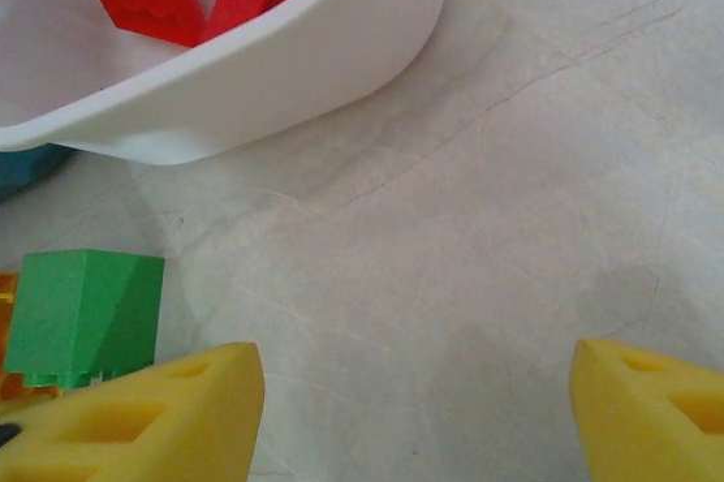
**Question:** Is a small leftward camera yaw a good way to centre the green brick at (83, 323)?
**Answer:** Yes.

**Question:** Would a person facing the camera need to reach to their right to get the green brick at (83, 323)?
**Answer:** Yes.

